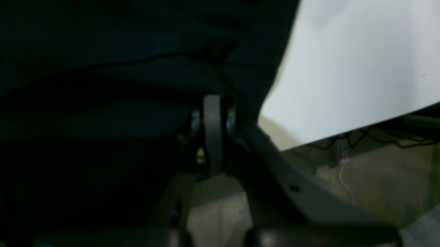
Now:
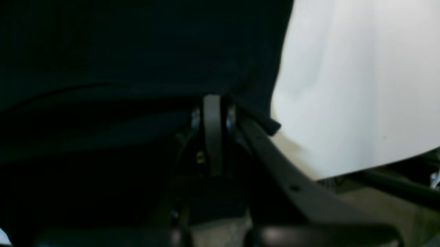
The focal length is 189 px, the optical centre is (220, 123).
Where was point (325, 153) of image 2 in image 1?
[355, 98]
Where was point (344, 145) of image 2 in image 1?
[378, 87]
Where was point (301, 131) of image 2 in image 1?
[326, 72]
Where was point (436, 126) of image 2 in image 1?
out of view
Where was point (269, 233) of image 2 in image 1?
on the gripper
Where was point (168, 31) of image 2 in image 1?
out of view
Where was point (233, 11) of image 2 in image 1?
out of view
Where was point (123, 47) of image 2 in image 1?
out of view
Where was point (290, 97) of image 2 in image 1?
[310, 27]
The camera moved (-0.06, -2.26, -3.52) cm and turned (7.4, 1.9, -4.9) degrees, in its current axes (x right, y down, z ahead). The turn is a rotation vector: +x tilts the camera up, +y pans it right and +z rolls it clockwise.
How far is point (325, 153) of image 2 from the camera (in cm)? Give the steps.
In image 1: (355, 98)
Lens distortion: small
With the camera's turn undone = (355, 98) rotated by (-7.4, -1.9, 4.9) degrees = (346, 134)
Shift in x = 346 - 325 = 21 px
Pixels from centre = 346 - 220 = 126 px
Depth = (focal length * move right - pixels from centre * move ahead) / shift = (189 * (-0.06) - 126 * (-3.52)) / 21 = (-11.34 - (-443.52)) / 21 = 432.18 / 21 = 20.6 cm
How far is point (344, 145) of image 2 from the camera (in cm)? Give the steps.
In image 1: (378, 87)
Lens distortion: small
With the camera's turn undone = (378, 87) rotated by (-7.4, -1.9, 4.9) degrees = (367, 125)
Shift in x = 367 - 344 = 23 px
Pixels from centre = 367 - 220 = 147 px
Depth = (focal length * move right - pixels from centre * move ahead) / shift = (189 * (-0.06) - 147 * (-3.52)) / 23 = (-11.34 - (-517.44)) / 23 = 506.1 / 23 = 22.0 cm
